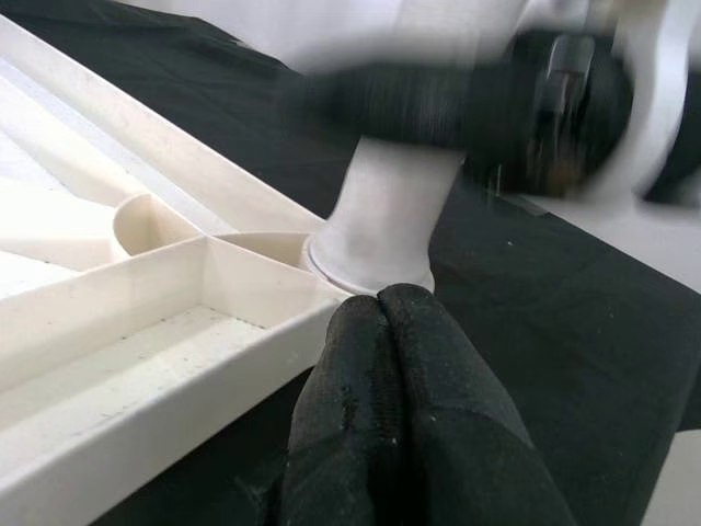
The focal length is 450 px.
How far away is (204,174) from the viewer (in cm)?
22.9

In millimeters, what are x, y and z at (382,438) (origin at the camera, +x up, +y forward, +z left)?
(-22, 58, -4)

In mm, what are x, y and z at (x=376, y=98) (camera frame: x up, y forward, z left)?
(43, 113, -6)

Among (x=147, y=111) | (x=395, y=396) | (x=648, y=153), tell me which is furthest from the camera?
(x=147, y=111)

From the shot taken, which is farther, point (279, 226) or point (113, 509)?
point (279, 226)

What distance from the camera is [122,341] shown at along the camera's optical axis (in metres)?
0.161

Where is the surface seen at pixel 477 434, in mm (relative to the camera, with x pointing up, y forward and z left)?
(-22, 57, -16)

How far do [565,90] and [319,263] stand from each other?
0.106 meters

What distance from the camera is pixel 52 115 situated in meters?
0.240

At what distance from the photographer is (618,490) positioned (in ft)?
0.624

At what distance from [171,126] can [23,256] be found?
0.330 feet

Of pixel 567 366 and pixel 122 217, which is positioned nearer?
pixel 122 217

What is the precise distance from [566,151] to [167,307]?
5.77 inches

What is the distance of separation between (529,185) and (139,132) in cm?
21.9

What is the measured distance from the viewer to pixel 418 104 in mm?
111

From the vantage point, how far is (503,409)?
0.062 meters

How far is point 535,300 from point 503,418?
273 millimetres

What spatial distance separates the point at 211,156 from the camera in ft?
0.741

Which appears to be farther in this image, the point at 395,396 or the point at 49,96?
the point at 49,96

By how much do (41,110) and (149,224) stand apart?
0.407 feet

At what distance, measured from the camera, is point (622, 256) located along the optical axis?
0.431 m

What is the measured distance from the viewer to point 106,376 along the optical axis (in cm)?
14.7

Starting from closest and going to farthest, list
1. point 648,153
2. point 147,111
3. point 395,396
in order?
point 395,396 < point 648,153 < point 147,111
